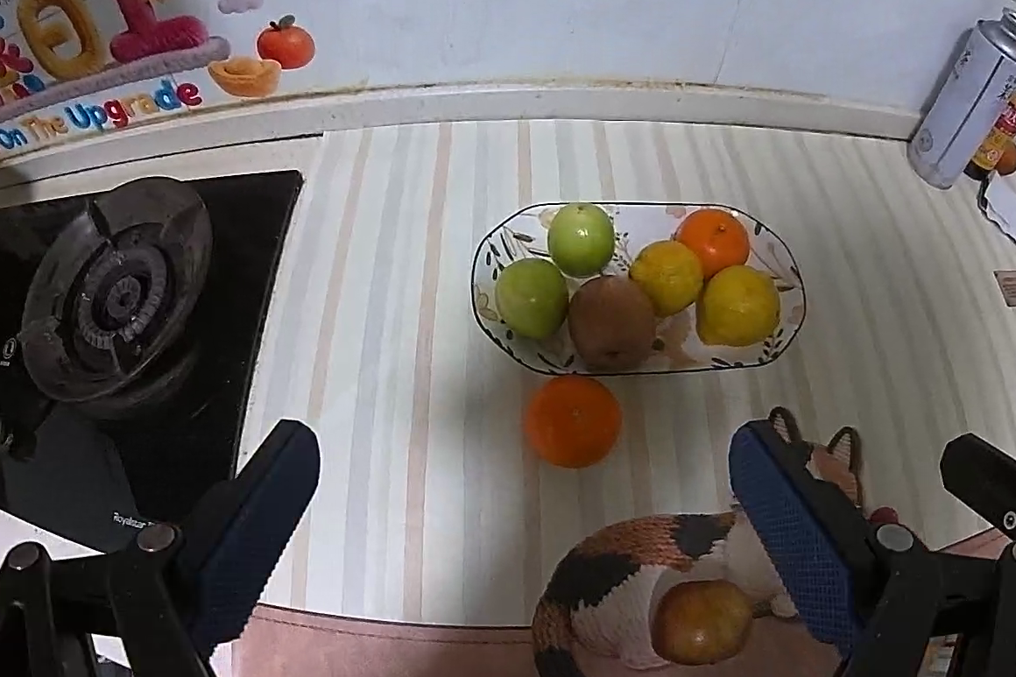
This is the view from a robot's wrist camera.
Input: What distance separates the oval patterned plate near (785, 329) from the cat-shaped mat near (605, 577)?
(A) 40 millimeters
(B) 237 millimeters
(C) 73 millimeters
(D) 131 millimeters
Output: B
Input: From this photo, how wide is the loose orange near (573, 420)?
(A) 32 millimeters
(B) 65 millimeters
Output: B
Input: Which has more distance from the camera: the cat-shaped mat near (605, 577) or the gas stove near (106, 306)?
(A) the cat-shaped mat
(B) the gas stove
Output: B
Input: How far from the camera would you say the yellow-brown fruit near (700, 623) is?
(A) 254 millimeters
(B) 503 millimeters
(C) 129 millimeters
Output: A
